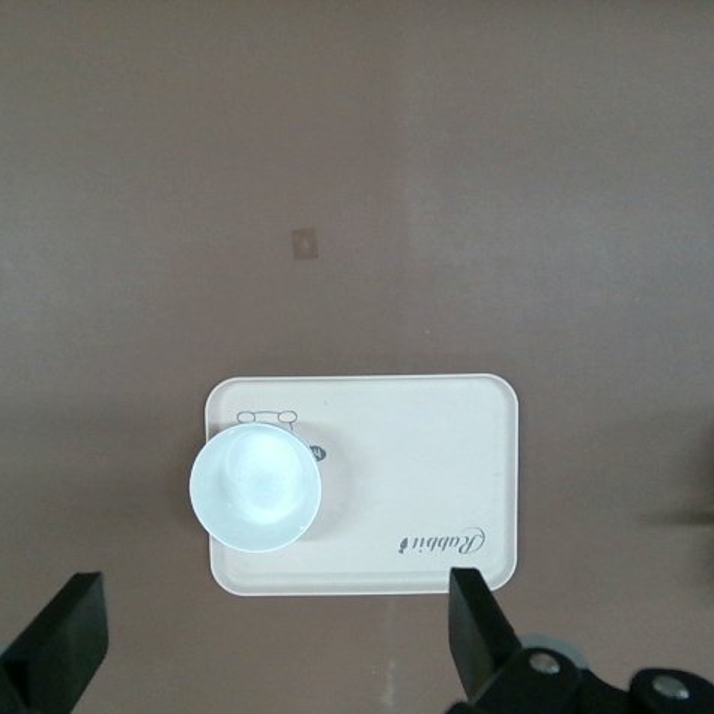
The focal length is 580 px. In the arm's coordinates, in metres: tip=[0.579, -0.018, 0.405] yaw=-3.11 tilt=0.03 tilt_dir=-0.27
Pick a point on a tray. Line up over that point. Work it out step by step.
Tray: at (417, 451)
Where the gripper would land: (317, 391)
Error right in the image ≈ 0.098 m
Error up in the image ≈ -0.061 m
Image right, in the arm's axes = (cos(yaw), sin(yaw)) = (cos(-3.11), sin(-3.11)) = (-1.000, -0.032)
Image up, in the arm's axes = (-sin(yaw), cos(yaw)) = (0.032, -1.000)
Move = error right × image right + error up × image up = 0.098 × (-1.000, -0.032) + (-0.061) × (0.032, -1.000) = (-0.100, 0.058) m
Goal = tip + move = (0.579, -0.018) + (-0.100, 0.058) = (0.479, 0.040) m
Distance to move = √((-0.100)² + 0.058²) = 0.116 m
Lined up before moving (within 0.02 m)? 0.116 ≥ 0.02, so no
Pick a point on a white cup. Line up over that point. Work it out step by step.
White cup: at (254, 481)
Where the gripper would land: (317, 391)
Error right in the image ≈ -0.062 m
Error up in the image ≈ -0.084 m
Image right, in the arm's axes = (cos(yaw), sin(yaw)) = (cos(-3.11), sin(-3.11)) = (-1.000, -0.032)
Image up, in the arm's axes = (-sin(yaw), cos(yaw)) = (0.032, -1.000)
Move = error right × image right + error up × image up = -0.062 × (-1.000, -0.032) + (-0.084) × (0.032, -1.000) = (0.059, 0.086) m
Goal = tip + move = (0.579, -0.018) + (0.059, 0.086) = (0.638, 0.068) m
Distance to move = √(0.059² + 0.086²) = 0.104 m
Lined up before moving (within 0.02 m)? 0.104 ≥ 0.02, so no
